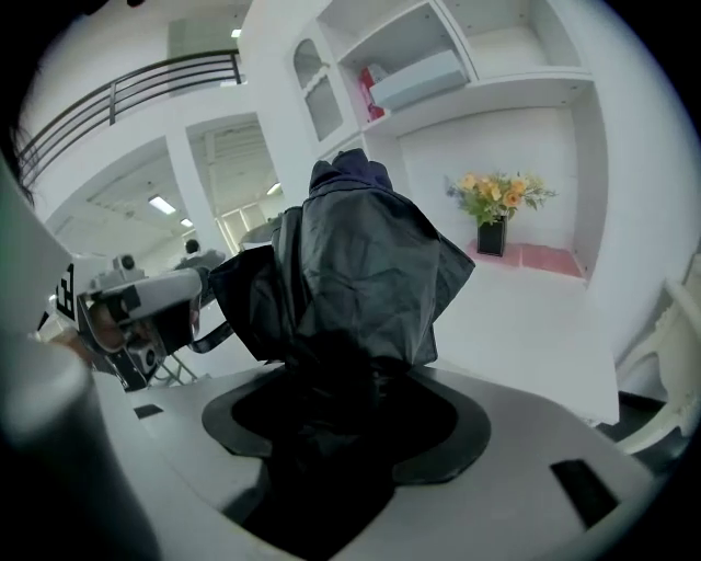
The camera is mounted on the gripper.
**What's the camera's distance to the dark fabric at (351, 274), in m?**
The camera is 0.078 meters from the dark fabric at (351, 274).

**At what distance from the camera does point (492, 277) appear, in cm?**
Point (492, 277) sits about 37.3 centimeters away.

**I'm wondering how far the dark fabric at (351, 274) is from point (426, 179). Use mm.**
Best guess: 754 millimeters.

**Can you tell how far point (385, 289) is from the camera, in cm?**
It's about 8.1 centimeters away.

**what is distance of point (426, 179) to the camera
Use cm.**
Point (426, 179) sits about 60.4 centimeters away.

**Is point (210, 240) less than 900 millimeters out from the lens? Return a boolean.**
False

